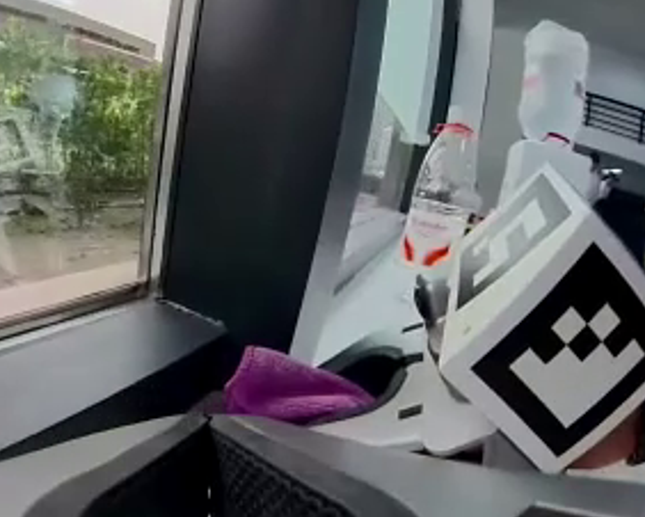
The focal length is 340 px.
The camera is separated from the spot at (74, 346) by 15.2 centimeters.
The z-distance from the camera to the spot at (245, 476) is 8.2 centimeters.
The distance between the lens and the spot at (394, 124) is 107.7 centimeters.
